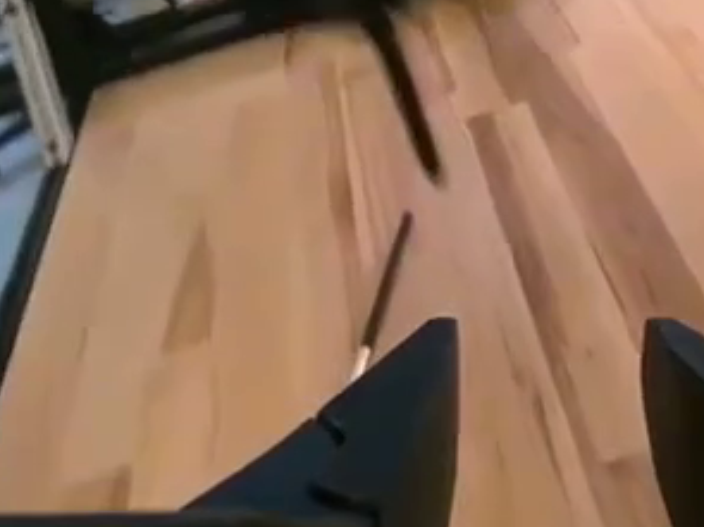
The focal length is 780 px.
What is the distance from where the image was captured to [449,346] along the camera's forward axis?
0.09m

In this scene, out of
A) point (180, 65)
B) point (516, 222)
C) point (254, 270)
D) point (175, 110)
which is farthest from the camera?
point (180, 65)

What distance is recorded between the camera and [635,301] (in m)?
0.38

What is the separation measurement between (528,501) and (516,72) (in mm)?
332

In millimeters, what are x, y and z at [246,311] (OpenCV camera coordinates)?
(-59, 28, 477)

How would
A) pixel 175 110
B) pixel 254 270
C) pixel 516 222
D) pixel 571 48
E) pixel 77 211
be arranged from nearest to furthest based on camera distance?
pixel 516 222
pixel 254 270
pixel 571 48
pixel 77 211
pixel 175 110

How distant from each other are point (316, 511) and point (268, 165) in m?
0.53

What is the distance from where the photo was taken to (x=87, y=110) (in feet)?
2.37

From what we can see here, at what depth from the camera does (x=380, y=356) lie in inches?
16.50

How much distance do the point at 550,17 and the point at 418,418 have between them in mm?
580

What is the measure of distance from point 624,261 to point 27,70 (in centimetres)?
51.7

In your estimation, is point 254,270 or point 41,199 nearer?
point 254,270

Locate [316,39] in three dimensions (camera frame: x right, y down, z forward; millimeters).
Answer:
(-30, -198, 687)

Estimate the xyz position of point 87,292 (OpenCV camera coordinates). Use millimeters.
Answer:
(-168, 17, 540)

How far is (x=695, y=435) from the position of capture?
82mm

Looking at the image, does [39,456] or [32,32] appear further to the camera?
[32,32]

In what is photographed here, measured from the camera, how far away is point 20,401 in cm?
49.0

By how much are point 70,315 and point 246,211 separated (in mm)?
126

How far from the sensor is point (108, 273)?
1.795 ft

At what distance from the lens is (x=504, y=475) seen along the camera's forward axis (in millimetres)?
347

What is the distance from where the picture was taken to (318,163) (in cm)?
55.7

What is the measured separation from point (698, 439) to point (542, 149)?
426mm

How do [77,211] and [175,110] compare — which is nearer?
[77,211]
